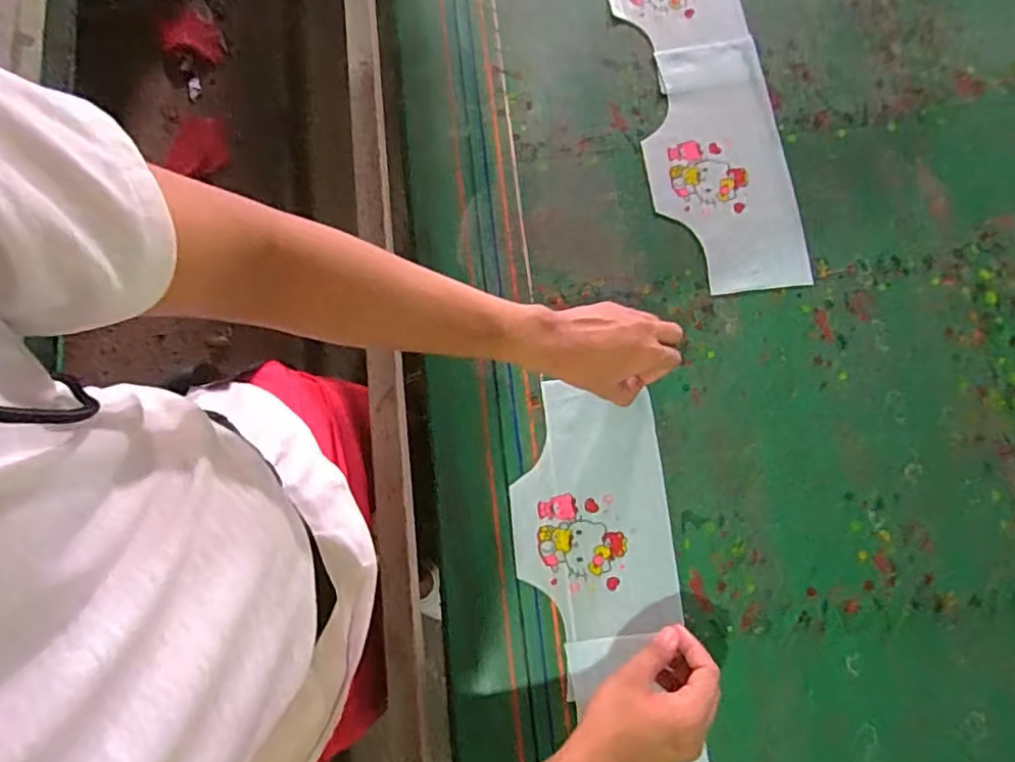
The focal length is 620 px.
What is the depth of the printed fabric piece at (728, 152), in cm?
69.5
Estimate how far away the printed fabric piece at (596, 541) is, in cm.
61.2
